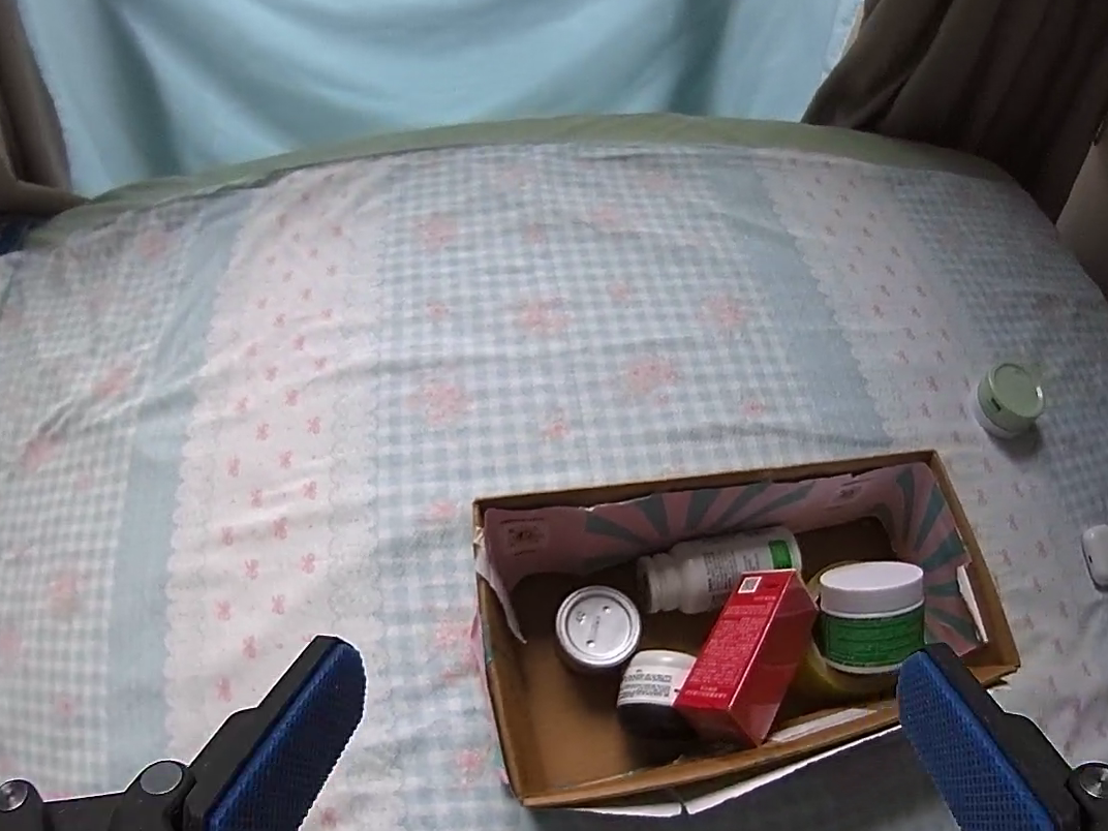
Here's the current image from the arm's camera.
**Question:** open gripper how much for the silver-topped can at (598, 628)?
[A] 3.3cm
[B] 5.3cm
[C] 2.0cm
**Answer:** B

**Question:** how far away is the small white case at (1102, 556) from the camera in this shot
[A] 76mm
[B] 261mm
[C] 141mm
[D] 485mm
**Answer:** D

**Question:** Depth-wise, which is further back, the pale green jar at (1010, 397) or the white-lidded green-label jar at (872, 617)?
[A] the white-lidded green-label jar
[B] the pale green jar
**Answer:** B

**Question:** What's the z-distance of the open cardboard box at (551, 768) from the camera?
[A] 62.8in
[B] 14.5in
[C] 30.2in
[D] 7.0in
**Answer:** B

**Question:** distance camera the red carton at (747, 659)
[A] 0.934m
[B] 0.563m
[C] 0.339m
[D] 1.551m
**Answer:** C

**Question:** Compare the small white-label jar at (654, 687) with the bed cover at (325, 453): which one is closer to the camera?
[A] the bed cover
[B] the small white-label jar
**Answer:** B

